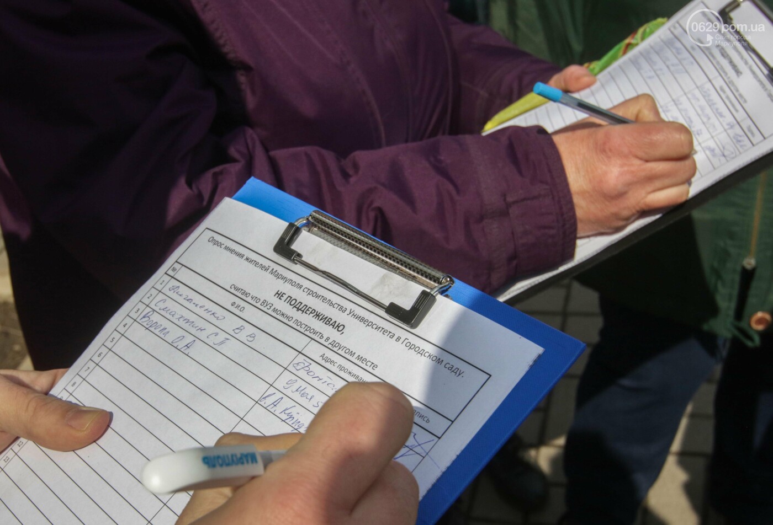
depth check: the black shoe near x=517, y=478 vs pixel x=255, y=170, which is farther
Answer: the black shoe near x=517, y=478
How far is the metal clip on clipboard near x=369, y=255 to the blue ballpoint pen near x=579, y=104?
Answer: 26.1 centimeters
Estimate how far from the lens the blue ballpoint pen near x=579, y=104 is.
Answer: 73.0 centimeters
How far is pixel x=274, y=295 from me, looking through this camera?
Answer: 57.2 centimeters
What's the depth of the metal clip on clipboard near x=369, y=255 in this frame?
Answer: 56.7 centimeters
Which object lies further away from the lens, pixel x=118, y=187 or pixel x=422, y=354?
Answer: pixel x=118, y=187
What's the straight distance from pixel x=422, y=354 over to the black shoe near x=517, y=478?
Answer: 72.1 centimeters
